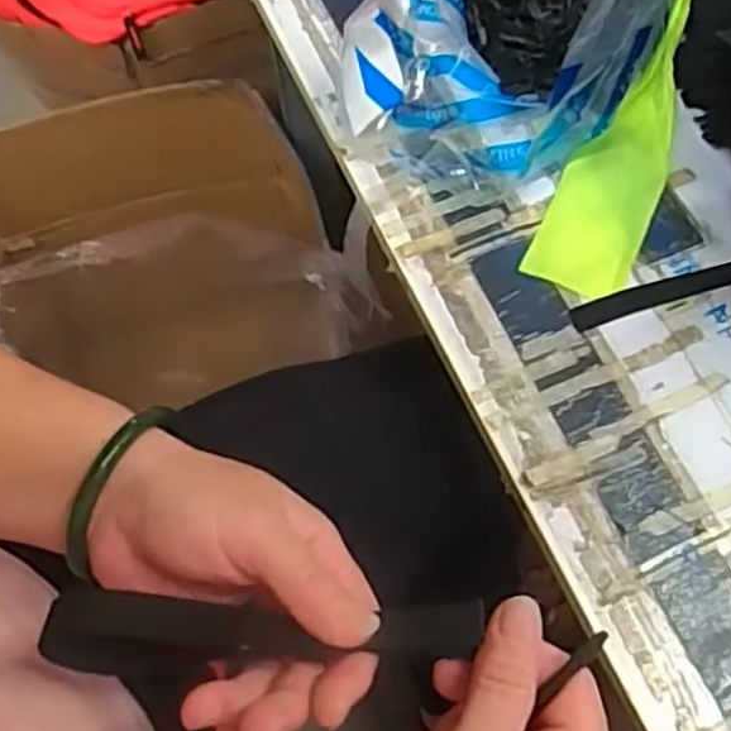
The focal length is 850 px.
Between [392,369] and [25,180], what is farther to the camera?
[25,180]

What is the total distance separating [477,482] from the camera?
0.539 metres

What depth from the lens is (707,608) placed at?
0.401 meters

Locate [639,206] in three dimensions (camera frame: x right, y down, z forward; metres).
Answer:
(0.164, -0.095, 0.493)

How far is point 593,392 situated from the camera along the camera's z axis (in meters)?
0.448

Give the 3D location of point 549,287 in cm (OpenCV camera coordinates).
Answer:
(10.5, -4.4, 47.6)

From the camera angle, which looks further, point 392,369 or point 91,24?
point 91,24

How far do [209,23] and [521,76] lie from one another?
0.572 meters

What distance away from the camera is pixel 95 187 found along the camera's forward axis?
3.496 feet

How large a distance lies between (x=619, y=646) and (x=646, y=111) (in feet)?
1.061

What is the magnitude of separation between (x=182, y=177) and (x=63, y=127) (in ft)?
0.562

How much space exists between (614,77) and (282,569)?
313mm

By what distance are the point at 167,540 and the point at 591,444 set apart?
224 millimetres

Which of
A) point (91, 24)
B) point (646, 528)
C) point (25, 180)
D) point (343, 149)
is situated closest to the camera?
point (646, 528)

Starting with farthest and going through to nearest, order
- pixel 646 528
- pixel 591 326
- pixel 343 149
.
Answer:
pixel 343 149, pixel 591 326, pixel 646 528

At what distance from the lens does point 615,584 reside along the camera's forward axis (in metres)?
0.408

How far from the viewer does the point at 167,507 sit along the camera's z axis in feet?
1.036

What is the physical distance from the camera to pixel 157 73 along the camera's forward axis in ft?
3.268

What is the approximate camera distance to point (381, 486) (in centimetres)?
54.9

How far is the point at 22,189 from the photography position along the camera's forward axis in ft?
3.358

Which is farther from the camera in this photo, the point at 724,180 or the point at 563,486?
the point at 724,180

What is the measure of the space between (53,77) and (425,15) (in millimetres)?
671

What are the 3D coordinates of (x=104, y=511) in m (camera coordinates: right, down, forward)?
(-0.099, 0.055, 0.333)
